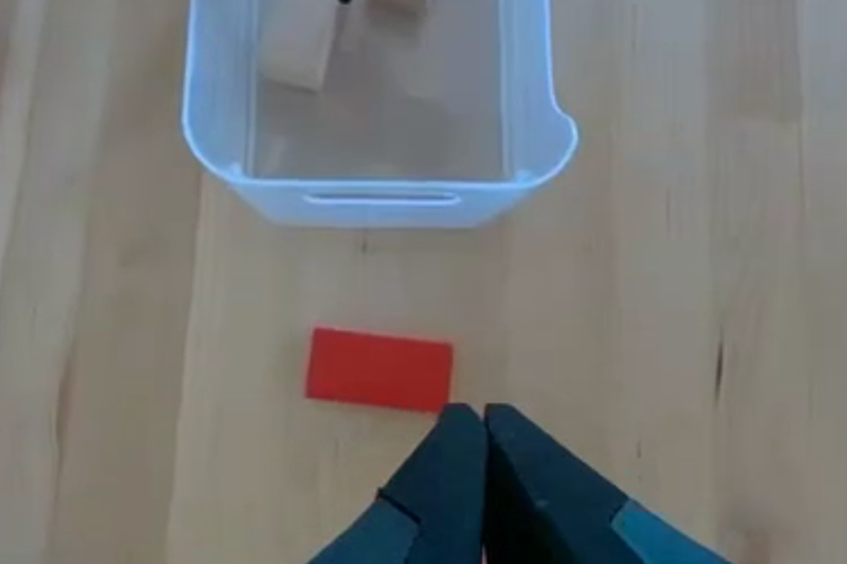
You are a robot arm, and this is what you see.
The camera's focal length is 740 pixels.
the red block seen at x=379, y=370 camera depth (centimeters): 31.1
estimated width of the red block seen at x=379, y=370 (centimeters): 3.2
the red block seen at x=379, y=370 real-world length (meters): 0.060
